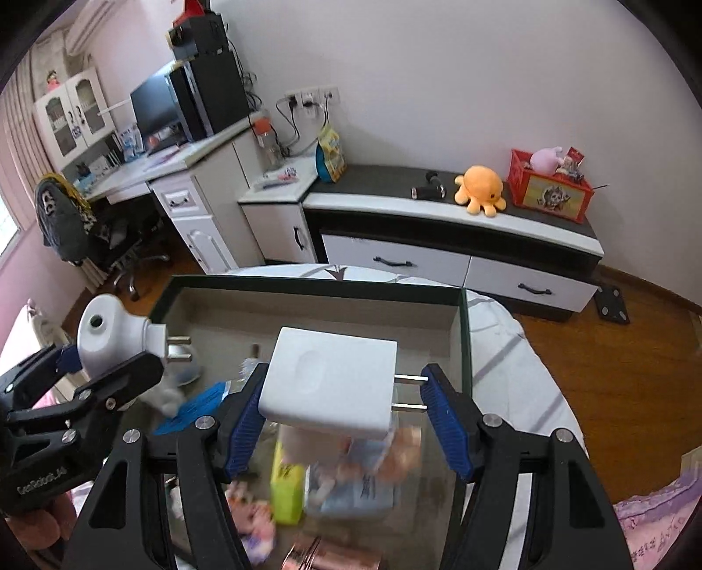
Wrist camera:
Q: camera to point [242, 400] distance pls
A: About 86 mm.
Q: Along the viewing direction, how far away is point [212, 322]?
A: About 263 mm.
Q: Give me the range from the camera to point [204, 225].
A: About 969 mm.
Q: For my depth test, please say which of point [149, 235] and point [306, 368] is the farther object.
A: Point [149, 235].
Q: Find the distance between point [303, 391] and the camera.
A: About 94 mm.
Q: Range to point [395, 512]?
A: About 141 mm.
